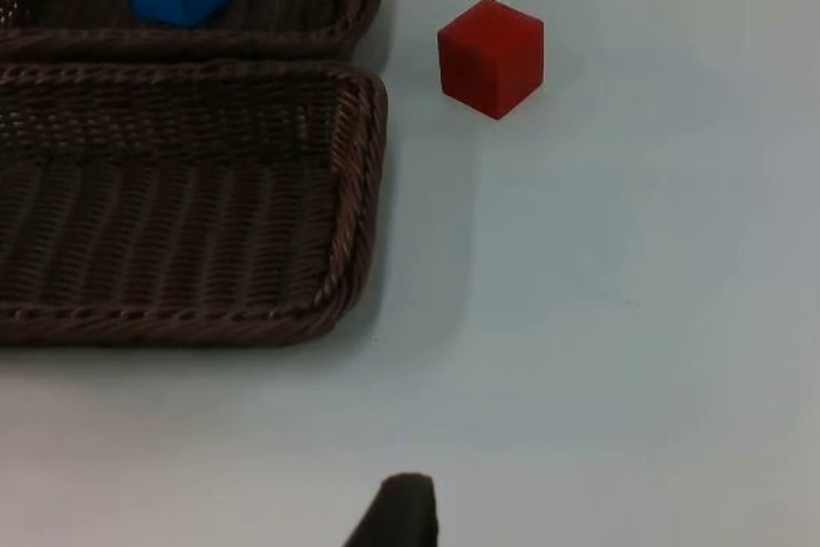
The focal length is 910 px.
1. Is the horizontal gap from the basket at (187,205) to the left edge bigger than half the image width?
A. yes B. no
B.
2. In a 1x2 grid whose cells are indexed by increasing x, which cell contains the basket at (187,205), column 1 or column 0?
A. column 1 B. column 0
B.
